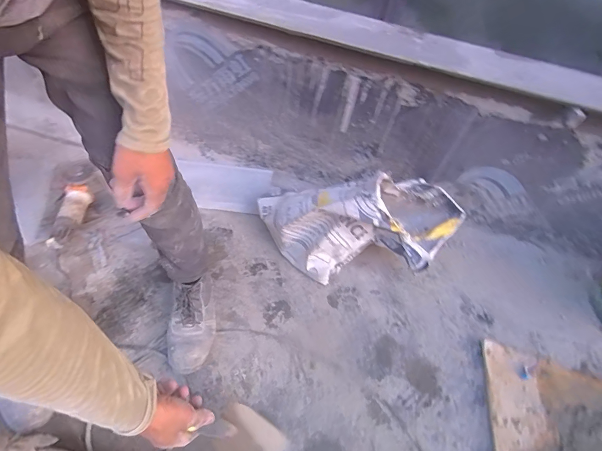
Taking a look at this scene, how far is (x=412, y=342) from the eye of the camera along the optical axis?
0.99 meters

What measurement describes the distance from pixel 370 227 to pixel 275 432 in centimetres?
53.8

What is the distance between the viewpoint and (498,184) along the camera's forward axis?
1050mm

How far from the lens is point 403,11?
1.22 m

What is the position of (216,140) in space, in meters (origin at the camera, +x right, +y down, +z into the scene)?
(-0.295, -0.298, 1.196)

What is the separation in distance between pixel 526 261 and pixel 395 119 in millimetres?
695

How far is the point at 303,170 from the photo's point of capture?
1.23m

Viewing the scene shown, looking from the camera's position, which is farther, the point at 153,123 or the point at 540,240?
the point at 540,240

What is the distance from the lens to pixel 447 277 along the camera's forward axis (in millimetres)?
1119

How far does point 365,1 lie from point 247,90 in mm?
642

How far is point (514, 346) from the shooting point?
993 millimetres

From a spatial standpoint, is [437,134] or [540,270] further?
[540,270]

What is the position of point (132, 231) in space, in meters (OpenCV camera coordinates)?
(-0.533, 0.020, 1.082)

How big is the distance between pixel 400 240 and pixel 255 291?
44.8 centimetres

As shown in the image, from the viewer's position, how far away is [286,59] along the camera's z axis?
0.91m

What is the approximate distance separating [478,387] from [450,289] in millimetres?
291

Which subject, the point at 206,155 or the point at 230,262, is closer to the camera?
the point at 230,262

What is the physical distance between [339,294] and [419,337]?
0.26 m

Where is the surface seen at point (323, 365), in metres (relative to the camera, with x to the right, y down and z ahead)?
(0.059, 0.375, 0.910)

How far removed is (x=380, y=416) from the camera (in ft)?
2.82

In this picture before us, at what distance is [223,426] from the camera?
23.07 inches

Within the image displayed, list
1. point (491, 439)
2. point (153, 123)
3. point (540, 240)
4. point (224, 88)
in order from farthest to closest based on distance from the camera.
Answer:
point (540, 240) → point (224, 88) → point (491, 439) → point (153, 123)

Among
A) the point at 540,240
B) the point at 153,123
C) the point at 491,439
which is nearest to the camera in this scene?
the point at 153,123
